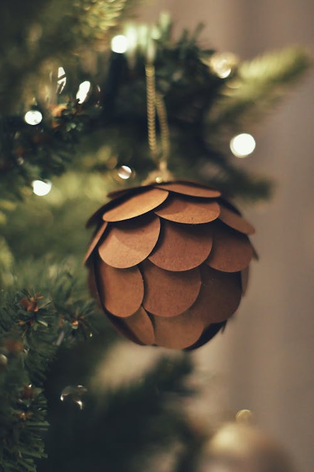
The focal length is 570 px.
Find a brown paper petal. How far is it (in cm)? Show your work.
Location: (190, 189)
Opposite edges: (156, 185), (220, 194)
Size in pixels = √((220 - 156)² + (194 - 185)²) = 65 px
Real size ≈ 3.0 cm
Distance = focal length · real size / size in pixels = 570 · 3.0 / 65 = 26.3 cm
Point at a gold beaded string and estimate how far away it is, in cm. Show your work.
Location: (151, 121)
Opposite edges: (149, 64), (164, 172)
Size in pixels = √((164 - 149)² + (172 - 64)²) = 109 px
Real size ≈ 6.2 cm
Distance = focal length · real size / size in pixels = 570 · 6.2 / 109 = 32.4 cm
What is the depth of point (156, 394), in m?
0.344
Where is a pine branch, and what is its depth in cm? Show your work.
Location: (256, 90)
Opposite edges: (208, 131), (303, 50)
Size in pixels = √((303 - 208)² + (131 - 50)²) = 125 px
Real size ≈ 7.5 cm
Distance = focal length · real size / size in pixels = 570 · 7.5 / 125 = 34.2 cm
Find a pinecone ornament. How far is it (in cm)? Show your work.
Location: (169, 263)
Opposite edges: (167, 182), (172, 347)
Size in pixels = √((172 - 167)² + (347 - 182)²) = 165 px
Real size ≈ 7.3 cm
Distance = focal length · real size / size in pixels = 570 · 7.3 / 165 = 25.2 cm
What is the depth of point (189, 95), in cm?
34.0
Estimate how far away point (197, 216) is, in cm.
25.3
